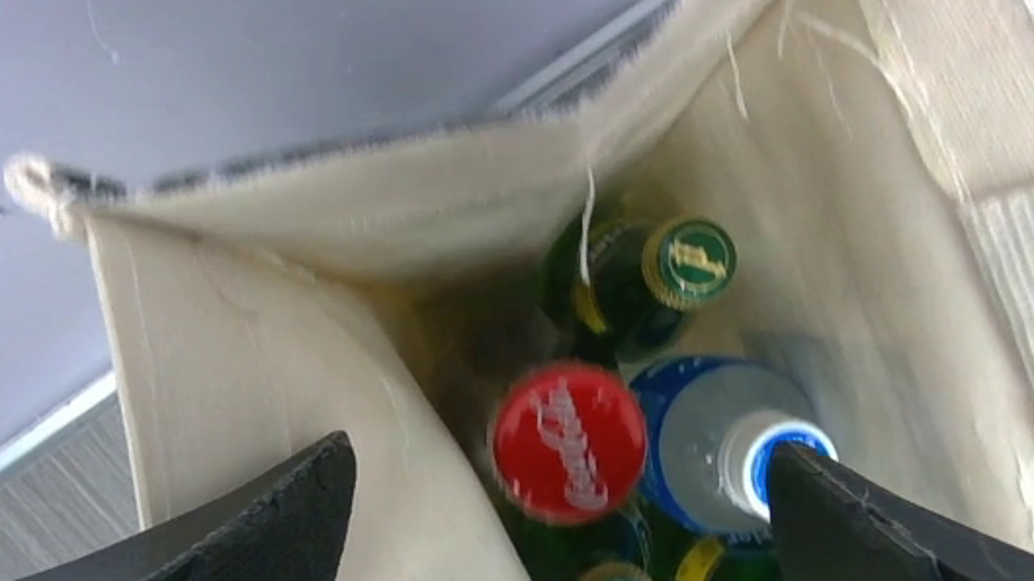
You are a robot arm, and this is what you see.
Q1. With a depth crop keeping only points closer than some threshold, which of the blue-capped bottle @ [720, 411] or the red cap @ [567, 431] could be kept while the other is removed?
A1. The red cap.

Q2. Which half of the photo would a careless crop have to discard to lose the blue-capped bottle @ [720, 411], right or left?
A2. Right.

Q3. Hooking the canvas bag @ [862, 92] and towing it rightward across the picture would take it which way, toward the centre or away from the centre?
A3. Away from the centre.

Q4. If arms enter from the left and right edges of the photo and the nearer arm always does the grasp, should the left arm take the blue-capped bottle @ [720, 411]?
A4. No.

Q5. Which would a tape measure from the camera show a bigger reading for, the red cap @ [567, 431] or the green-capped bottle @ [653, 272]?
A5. The green-capped bottle.

